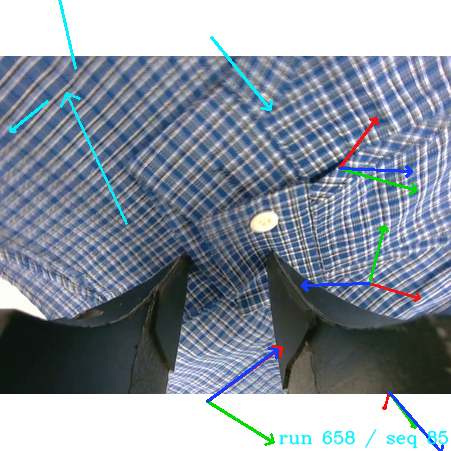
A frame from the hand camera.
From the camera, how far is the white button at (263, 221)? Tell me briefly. 13.8 cm from the camera.
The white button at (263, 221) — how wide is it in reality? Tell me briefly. I'd say 1.4 cm.
